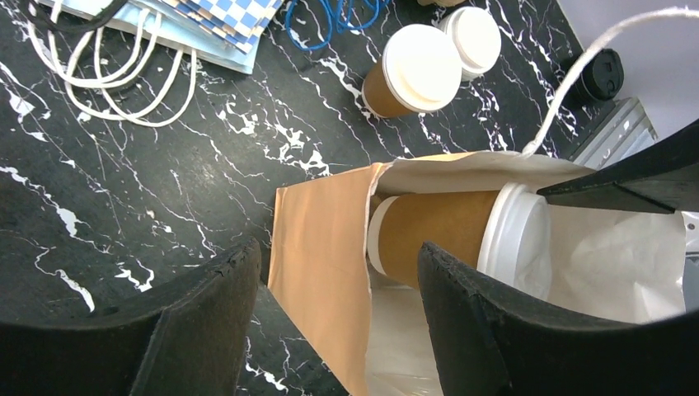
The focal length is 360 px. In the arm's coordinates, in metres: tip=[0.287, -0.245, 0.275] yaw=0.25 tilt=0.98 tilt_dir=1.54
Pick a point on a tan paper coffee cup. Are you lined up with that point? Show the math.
Tan paper coffee cup: at (443, 218)
Where the gripper would land if lowered vertically: (250, 229)
Error right in the picture ≈ 0.081 m
Error up in the picture ≈ 0.011 m
Picture right, in the arm's axes = (cos(yaw), sin(yaw)) = (cos(0.25), sin(0.25)) = (0.969, 0.247)
Picture up, in the arm's axes = (-sin(yaw), cos(yaw)) = (-0.247, 0.969)
Move = error right × picture right + error up × picture up = 0.081 × (0.969, 0.247) + 0.011 × (-0.247, 0.969) = (0.076, 0.031) m
Target = tip + move = (0.287, -0.245) + (0.076, 0.031) = (0.363, -0.214) m
Length of the move = √(0.076² + 0.031²) = 0.082 m
Lined up (within 0.02 m)? 0.082 ≥ 0.02, so no
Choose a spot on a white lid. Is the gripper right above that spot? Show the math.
White lid: at (420, 54)
Where the gripper would land if lowered vertically: (250, 229)
Error right in the picture ≈ 0.149 m
Error up in the picture ≈ 0.176 m
Picture right, in the arm's axes = (cos(yaw), sin(yaw)) = (cos(0.25), sin(0.25)) = (0.969, 0.247)
Picture up, in the arm's axes = (-sin(yaw), cos(yaw)) = (-0.247, 0.969)
Move = error right × picture right + error up × picture up = 0.149 × (0.969, 0.247) + 0.176 × (-0.247, 0.969) = (0.101, 0.207) m
Target = tip + move = (0.287, -0.245) + (0.101, 0.207) = (0.388, -0.038) m
Length of the move = √(0.101² + 0.207²) = 0.230 m
Lined up (within 0.02 m)? 0.230 ≥ 0.02, so no
